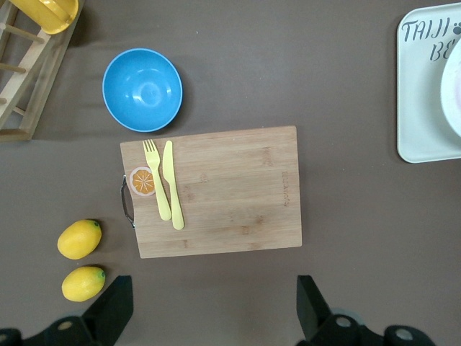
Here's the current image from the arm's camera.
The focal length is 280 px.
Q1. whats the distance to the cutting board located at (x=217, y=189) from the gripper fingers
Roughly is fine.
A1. About 0.38 m.

